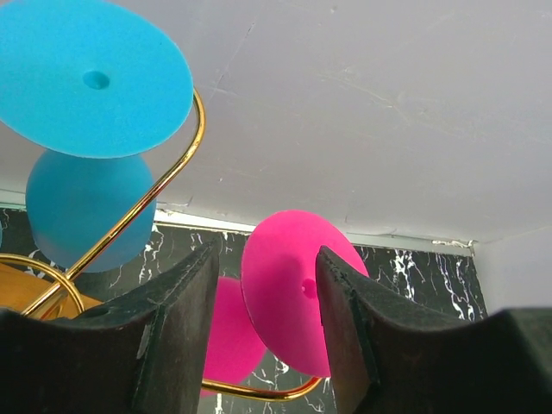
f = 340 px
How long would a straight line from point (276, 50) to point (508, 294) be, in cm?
80.0 centimetres
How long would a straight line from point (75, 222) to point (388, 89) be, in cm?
28.0 centimetres
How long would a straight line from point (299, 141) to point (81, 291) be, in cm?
30.8 centimetres
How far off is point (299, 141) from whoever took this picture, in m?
0.377 metres
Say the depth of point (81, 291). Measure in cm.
39.4 centimetres
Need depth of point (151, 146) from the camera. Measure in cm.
12.2 centimetres
